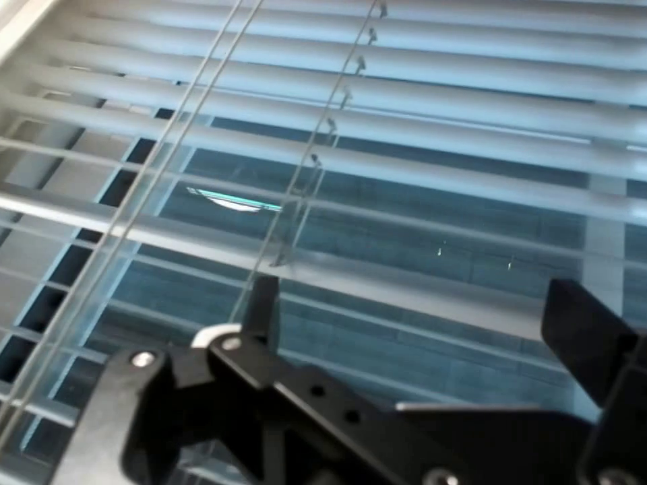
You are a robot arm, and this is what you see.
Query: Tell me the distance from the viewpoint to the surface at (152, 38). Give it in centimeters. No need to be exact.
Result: 30 centimeters
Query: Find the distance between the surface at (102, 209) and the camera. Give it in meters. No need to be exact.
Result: 0.25 meters
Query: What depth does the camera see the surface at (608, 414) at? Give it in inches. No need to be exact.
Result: 3 inches
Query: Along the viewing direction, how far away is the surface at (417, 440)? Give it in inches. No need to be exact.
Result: 3 inches
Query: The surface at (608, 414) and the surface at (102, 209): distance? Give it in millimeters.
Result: 237 millimeters
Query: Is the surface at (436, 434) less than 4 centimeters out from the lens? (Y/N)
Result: N
